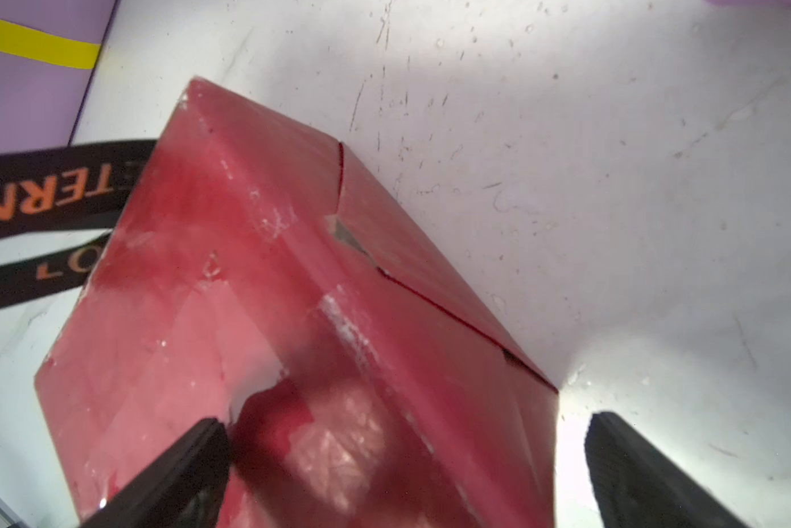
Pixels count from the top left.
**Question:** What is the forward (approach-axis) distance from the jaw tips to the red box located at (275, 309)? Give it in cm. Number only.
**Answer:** 1.1

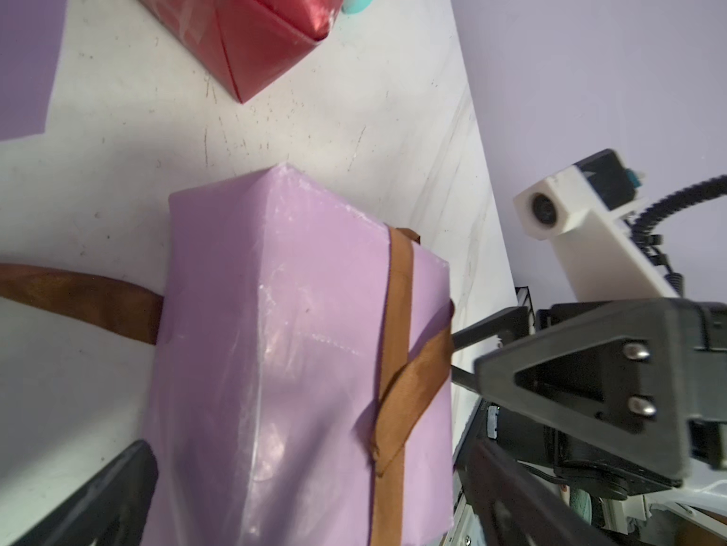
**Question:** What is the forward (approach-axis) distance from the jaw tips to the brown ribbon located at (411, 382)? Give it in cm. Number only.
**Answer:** 4.1

